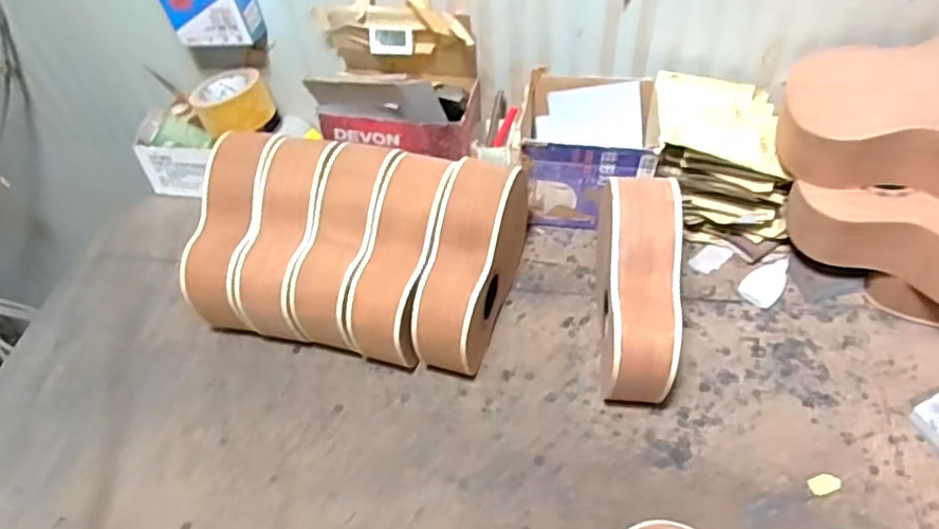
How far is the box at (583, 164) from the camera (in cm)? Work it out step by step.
Edge pixels: (587, 76), (587, 228)
Actual size ≈ 20.5 cm
Size in pixels = 228 − 76 = 152 px
Focal length ≈ 630 px
Depth = focal length × actual size / size in pixels = 630 × 20.5 / 152 = 85.0 cm
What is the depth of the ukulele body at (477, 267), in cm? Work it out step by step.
Edge pixels: (505, 166), (436, 367)
Actual size ≈ 24.0 cm
Size in pixels = √((505 − 436)² + (367 − 166)²) = 213 px
Depth = focal length × actual size / size in pixels = 630 × 24.0 / 213 = 71.0 cm
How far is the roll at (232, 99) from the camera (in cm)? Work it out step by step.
Edge pixels: (194, 113), (267, 85)
Actual size ≈ 11.1 cm
Size in pixels = √((267 − 194)² + (113 − 85)²) = 78 px
Depth = focal length × actual size / size in pixels = 630 × 11.1 / 78 = 89.7 cm
